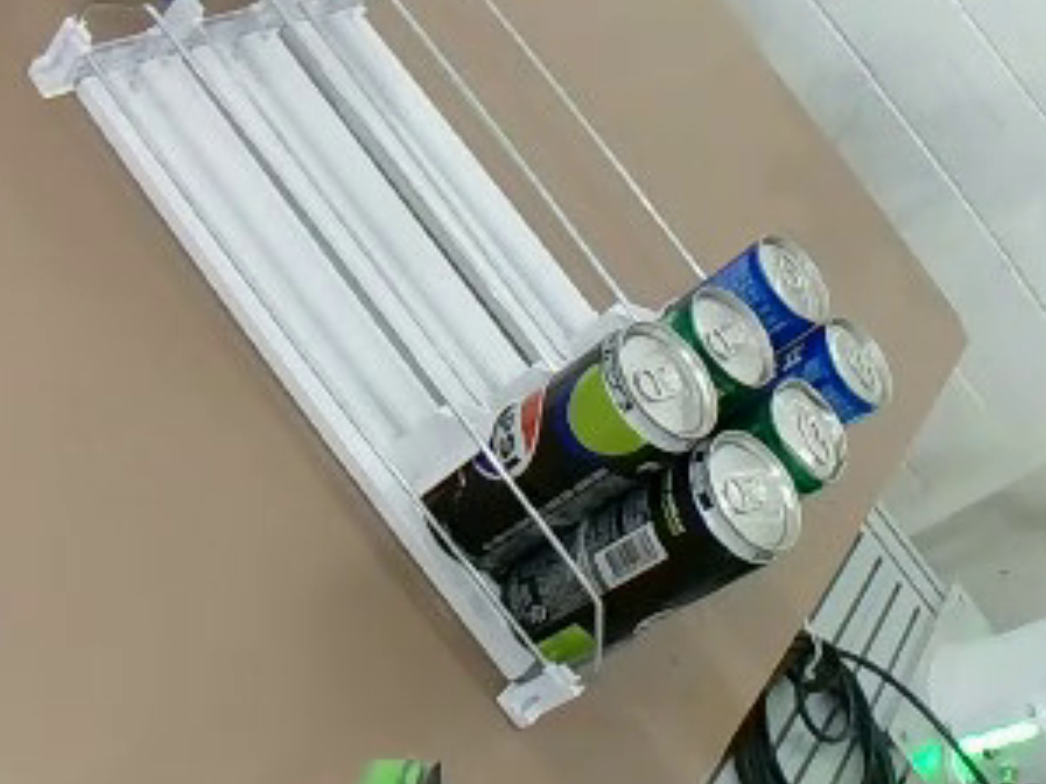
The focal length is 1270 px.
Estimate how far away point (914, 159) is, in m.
2.007
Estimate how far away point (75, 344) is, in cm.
49.3
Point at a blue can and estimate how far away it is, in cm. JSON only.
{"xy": [834, 358], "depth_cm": 61.1}
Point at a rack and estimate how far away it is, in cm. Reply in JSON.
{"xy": [400, 295], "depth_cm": 62.5}
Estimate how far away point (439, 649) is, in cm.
54.6
